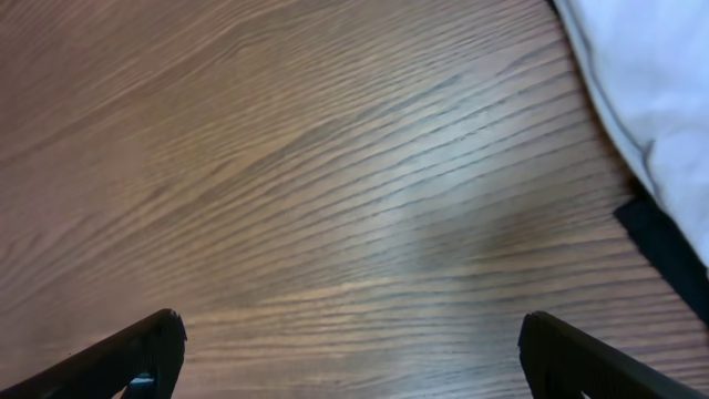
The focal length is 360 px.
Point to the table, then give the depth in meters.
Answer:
(278, 166), 0.286 meters

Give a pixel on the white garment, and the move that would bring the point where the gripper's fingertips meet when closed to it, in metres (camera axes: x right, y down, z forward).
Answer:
(654, 89), offset (0.145, -0.087, 0.075)

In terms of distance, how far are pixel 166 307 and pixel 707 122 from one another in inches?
15.70

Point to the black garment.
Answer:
(665, 244)

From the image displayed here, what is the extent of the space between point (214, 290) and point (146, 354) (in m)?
0.25

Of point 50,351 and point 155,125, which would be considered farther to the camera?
point 50,351

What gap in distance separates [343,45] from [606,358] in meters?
0.25

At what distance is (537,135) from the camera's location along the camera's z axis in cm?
22.4

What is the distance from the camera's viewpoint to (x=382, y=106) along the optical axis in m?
0.26

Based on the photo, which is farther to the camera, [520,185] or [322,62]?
[322,62]

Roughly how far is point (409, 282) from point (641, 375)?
19.9cm

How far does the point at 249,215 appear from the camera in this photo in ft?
0.97

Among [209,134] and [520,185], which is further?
[209,134]

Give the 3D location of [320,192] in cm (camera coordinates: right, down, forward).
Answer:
(-2.3, -0.4, 27.5)

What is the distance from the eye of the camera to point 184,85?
1.021 ft

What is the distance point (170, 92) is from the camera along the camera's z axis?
317 millimetres

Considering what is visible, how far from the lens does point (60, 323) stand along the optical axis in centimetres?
38.3

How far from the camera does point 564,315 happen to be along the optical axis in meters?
0.23

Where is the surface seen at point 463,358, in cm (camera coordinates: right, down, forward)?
(7.8, 11.1, 24.7)

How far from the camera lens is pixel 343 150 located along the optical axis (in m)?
0.27
